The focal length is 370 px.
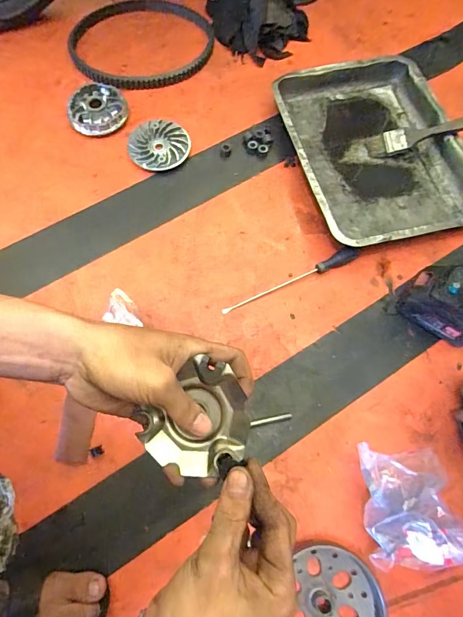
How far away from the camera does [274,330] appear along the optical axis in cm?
58.9

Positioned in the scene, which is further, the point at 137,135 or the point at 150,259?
the point at 137,135

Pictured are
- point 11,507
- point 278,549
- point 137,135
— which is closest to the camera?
point 278,549

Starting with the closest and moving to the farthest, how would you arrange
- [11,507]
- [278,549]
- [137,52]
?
[278,549], [11,507], [137,52]

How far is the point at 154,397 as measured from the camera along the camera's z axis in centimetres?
24.7

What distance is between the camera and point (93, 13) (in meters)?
0.822

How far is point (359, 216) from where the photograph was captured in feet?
2.232

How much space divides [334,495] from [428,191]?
1.820 feet

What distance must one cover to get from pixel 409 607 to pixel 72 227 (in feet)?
2.405

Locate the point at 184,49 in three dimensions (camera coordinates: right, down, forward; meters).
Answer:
(-0.103, -0.547, 0.793)

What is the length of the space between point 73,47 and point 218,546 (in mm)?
956

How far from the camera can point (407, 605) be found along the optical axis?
47.5 centimetres

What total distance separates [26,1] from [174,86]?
0.376 metres

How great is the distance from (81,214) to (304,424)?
505mm

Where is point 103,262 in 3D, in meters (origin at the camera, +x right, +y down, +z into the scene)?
(-0.212, -0.074, 0.602)

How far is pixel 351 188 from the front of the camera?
707 mm

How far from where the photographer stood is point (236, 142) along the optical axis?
0.713m

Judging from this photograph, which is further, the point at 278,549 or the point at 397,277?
the point at 397,277

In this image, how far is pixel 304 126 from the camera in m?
0.743

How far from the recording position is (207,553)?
0.750 ft

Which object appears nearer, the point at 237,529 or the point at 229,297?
the point at 237,529

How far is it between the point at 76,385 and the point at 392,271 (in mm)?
556

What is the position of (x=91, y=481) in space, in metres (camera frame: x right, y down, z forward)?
(-0.191, 0.236, 0.488)
